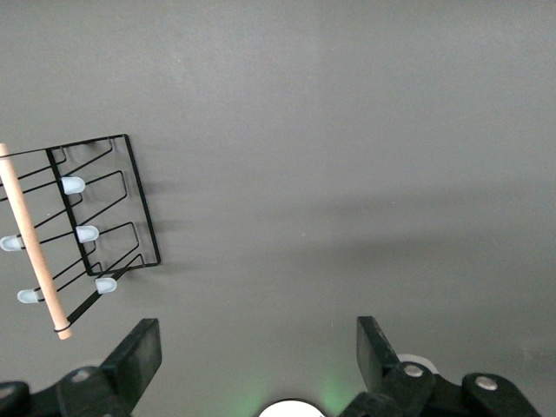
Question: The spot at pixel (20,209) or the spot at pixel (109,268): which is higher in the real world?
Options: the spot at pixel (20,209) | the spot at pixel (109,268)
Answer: the spot at pixel (20,209)

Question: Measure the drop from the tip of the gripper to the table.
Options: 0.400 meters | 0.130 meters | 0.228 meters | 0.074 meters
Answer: 0.400 meters

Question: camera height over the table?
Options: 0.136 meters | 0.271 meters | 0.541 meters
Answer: 0.541 meters

